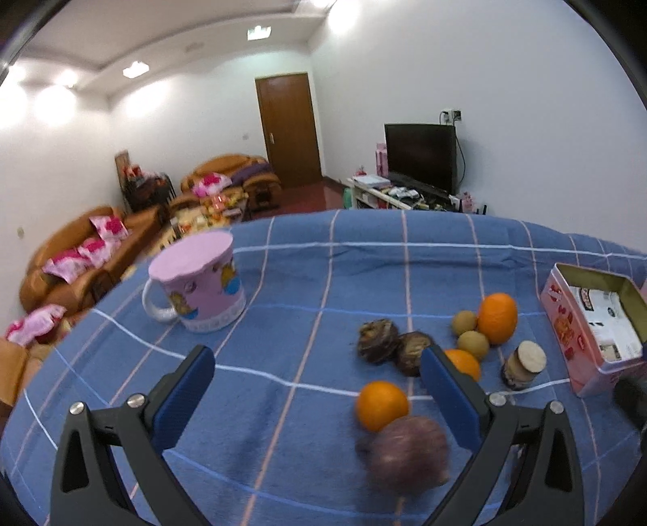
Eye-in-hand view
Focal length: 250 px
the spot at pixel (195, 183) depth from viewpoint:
123.5in
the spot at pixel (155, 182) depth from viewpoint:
116.8in
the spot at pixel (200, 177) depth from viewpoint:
125.6in
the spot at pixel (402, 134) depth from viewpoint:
60.1in
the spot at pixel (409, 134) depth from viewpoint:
57.6in
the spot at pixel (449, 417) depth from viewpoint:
2.8in
